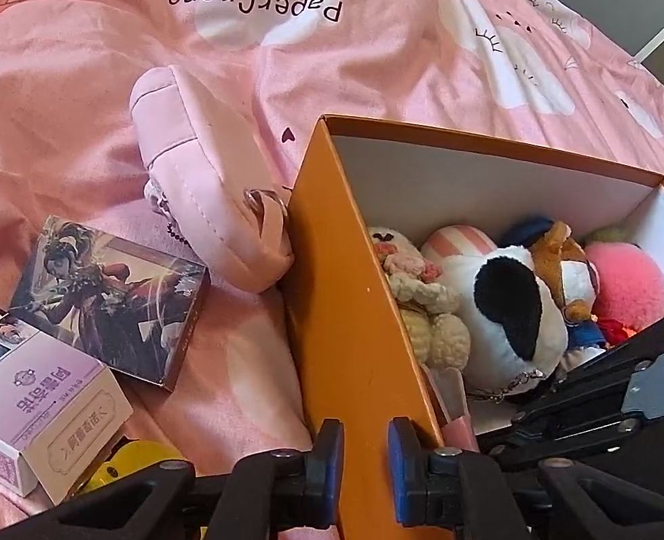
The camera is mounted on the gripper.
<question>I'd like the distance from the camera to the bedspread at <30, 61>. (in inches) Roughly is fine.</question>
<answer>Looks like 10 inches.</answer>
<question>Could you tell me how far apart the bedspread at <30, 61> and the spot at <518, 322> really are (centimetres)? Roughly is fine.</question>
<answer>roughly 33 centimetres</answer>
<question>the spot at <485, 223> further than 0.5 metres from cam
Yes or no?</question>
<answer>No.</answer>
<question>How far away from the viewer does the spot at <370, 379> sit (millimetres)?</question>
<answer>The spot at <370, 379> sits about 190 millimetres away.</answer>
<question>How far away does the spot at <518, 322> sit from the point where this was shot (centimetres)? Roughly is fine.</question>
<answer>25 centimetres, roughly.</answer>
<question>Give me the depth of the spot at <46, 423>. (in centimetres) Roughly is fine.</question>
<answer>The depth is 15 centimetres.</answer>
